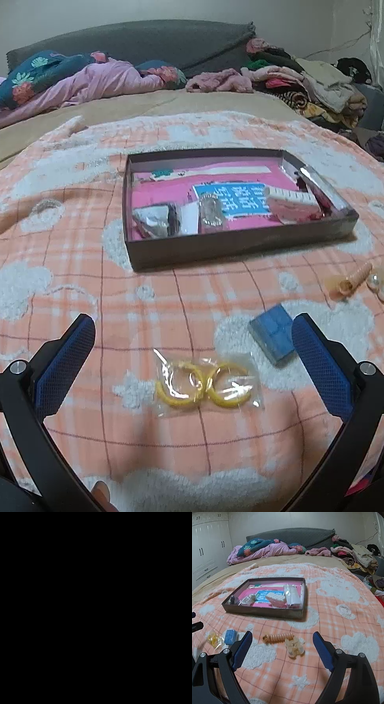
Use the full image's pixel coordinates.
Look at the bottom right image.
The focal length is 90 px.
(1) Can you tell me which is farther away, the spot at pixel (268, 669) or the orange spiral hair clip located at (278, 638)?
Solution: the orange spiral hair clip located at (278, 638)
(2) Which of the spot at pixel (225, 615) and the spot at pixel (321, 648) is the camera farther from?
Solution: the spot at pixel (225, 615)
(3) From the camera's point of view, which is nearer: the spot at pixel (318, 597) or the spot at pixel (353, 588)?
Solution: the spot at pixel (318, 597)
